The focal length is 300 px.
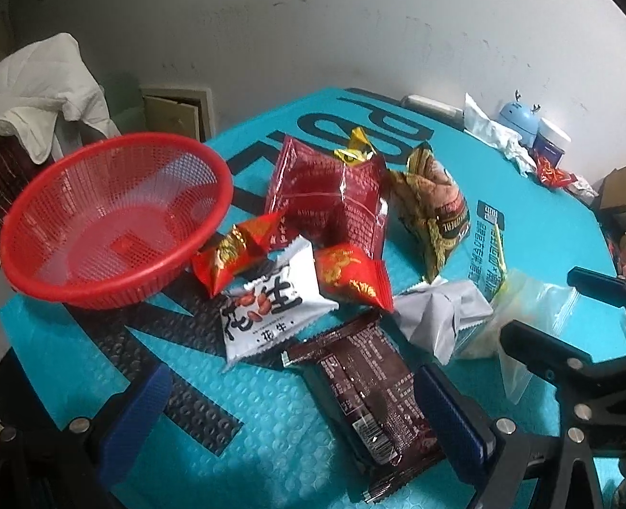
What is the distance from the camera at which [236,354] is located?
151 millimetres

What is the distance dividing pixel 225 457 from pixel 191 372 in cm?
5.4

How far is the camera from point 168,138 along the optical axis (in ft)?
0.715

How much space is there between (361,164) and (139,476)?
0.252m

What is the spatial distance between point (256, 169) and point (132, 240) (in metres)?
0.144

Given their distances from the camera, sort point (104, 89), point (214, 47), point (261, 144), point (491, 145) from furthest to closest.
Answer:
point (104, 89) > point (214, 47) > point (491, 145) > point (261, 144)

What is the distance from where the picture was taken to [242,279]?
0.631ft

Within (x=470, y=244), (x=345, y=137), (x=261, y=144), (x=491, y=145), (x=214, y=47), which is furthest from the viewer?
(x=214, y=47)

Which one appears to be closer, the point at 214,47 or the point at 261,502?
the point at 261,502

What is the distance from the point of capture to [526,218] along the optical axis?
0.304 meters

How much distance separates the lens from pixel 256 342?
149 millimetres

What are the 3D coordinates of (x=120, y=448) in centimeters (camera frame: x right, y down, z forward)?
(-5.3, 5.3, 5.5)

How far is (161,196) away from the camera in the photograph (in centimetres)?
23.6

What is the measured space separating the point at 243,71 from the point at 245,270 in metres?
0.716

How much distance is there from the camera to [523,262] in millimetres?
248

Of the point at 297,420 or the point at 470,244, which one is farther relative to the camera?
the point at 470,244

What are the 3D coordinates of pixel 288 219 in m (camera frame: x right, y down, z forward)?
(-0.017, -0.025, 0.209)

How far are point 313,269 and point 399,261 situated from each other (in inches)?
3.77

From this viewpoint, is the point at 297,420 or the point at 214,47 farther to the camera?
the point at 214,47

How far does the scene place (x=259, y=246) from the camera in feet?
0.560

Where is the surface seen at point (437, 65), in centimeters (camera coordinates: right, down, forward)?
(25.5, -38.2, 46.3)

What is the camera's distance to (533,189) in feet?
1.188

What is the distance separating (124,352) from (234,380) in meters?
0.075
